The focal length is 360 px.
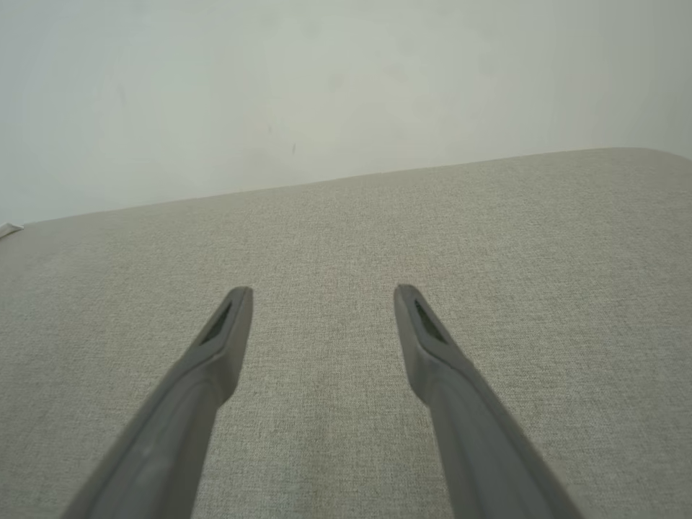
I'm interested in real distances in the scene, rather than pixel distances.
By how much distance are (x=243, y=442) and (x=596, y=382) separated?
0.624ft

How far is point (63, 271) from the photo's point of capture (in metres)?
0.348

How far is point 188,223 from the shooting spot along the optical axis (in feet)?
1.330

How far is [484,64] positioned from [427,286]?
18.67 inches

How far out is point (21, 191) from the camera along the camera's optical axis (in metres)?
0.712

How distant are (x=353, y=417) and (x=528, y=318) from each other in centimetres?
12.4

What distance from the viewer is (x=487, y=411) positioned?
6.6cm

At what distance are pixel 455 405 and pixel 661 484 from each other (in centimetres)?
14.8

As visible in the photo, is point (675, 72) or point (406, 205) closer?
point (406, 205)

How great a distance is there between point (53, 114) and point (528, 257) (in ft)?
2.647

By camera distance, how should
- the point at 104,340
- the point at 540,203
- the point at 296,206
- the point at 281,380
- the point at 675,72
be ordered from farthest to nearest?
the point at 675,72, the point at 296,206, the point at 540,203, the point at 104,340, the point at 281,380

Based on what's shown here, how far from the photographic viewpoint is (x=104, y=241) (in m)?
0.395

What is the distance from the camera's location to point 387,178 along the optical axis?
0.441m

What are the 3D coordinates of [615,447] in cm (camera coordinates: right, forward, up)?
(12.4, 15.5, -8.6)

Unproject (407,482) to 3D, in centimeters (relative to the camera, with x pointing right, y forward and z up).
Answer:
(2.9, 15.7, -10.4)

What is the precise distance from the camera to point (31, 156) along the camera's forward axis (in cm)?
67.3

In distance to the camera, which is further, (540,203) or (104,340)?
(540,203)

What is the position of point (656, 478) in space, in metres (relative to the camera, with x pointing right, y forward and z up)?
(0.135, 0.142, -0.094)

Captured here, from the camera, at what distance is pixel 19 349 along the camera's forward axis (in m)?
0.259

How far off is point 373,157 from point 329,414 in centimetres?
53.4

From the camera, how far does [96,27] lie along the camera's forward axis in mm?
559

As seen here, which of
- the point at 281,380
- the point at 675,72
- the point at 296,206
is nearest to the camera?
the point at 281,380

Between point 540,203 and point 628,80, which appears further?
point 628,80
